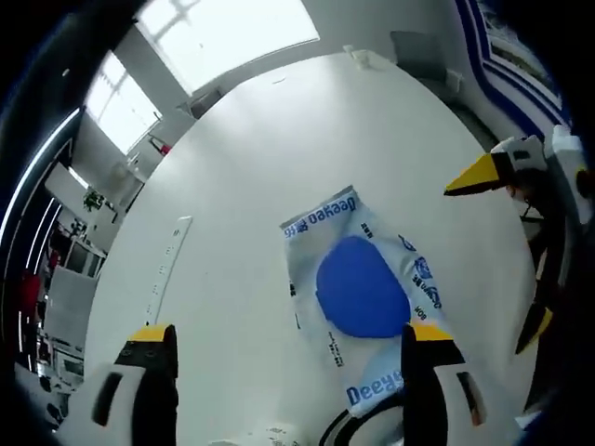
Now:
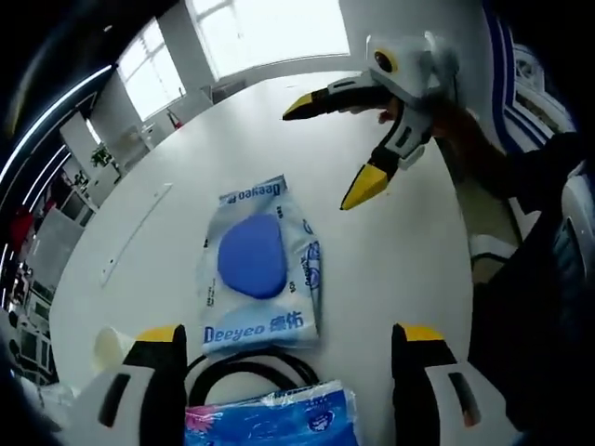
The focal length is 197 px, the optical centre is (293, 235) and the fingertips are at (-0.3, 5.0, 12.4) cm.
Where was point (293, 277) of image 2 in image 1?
[415, 303]
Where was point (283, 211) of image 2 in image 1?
[370, 228]
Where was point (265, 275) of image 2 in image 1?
[391, 310]
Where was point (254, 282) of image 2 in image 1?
[382, 322]
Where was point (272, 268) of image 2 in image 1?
[394, 300]
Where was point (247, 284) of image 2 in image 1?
[376, 327]
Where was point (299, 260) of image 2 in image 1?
[412, 282]
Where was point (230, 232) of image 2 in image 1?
[321, 269]
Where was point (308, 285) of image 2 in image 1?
[437, 308]
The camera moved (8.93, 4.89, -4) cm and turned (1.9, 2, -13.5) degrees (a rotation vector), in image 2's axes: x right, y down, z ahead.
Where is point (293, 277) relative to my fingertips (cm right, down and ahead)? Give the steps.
Same point in image 1: (415, 303)
Lens distortion: too large to triangulate
Depth by eye ≈ 18.5 cm
Right of the camera = (x - centre x) × depth / focal length = (293 - 293) × 18.5 / 197 = 0.0 cm
Down from the camera = (y - centre y) × depth / focal length = (277 - 235) × 18.5 / 197 = 3.9 cm
From the fingertips = (right, down, depth) - fingertips = (0.0, 3.9, 18.5) - (-0.3, 5.0, 12.4) = (0.3, -1.1, 6.1) cm
Between the fingers? no
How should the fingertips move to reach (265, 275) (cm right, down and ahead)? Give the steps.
Same point in image 1: (391, 310)
Lens distortion: too large to triangulate
Depth by eye ≈ 18.9 cm
Right of the camera = (x - centre x) × depth / focal length = (265 - 293) × 18.9 / 197 = -2.7 cm
Down from the camera = (y - centre y) × depth / focal length = (275 - 235) × 18.9 / 197 = 3.8 cm
From the fingertips = (right, down, depth) - fingertips = (-2.7, 3.8, 18.9) - (-0.3, 5.0, 12.4) = (-2.4, -1.2, 6.5) cm
Between the fingers? no
